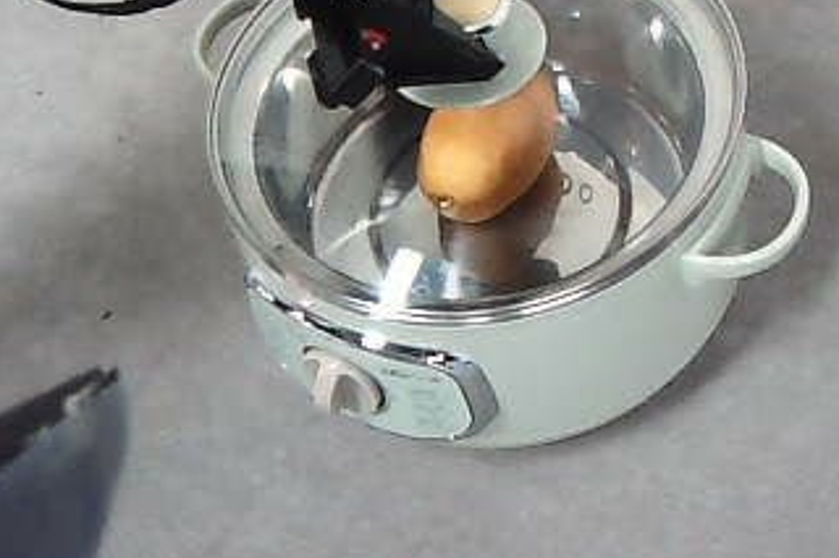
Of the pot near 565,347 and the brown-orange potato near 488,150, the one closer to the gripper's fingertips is the pot.
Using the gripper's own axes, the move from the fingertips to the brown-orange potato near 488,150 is 1.2 inches to the left, 4.6 inches down and 15.6 inches forward.
